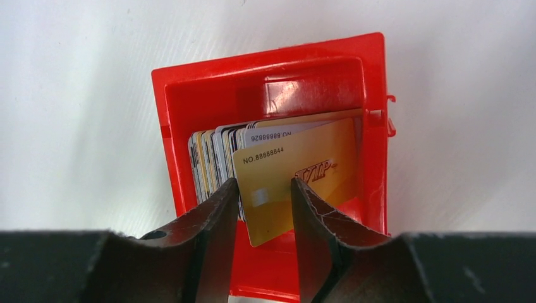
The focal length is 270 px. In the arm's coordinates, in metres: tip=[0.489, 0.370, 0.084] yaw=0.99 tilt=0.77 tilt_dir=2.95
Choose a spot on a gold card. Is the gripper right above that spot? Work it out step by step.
Gold card: at (313, 154)
Spot straight below the gripper: (263, 183)
Offset right in the image: about 0.026 m
Offset up in the image: about 0.016 m
Image right, in the arm's axes = (cos(yaw), sin(yaw)) = (cos(0.99), sin(0.99)) = (0.549, 0.836)
Image up, in the arm's axes = (-sin(yaw), cos(yaw)) = (-0.836, 0.549)
Move = offset right * image right + offset up * image up = 0.026 * (0.549, 0.836) + 0.016 * (-0.836, 0.549) = (0.001, 0.031) m
Target = tip + move = (0.489, 0.370) + (0.001, 0.031) = (0.490, 0.401) m
Length of the move = sqrt(0.001^2 + 0.031^2) = 0.031 m
Lined up (within 0.02 m)? 0.031 >= 0.02, so no
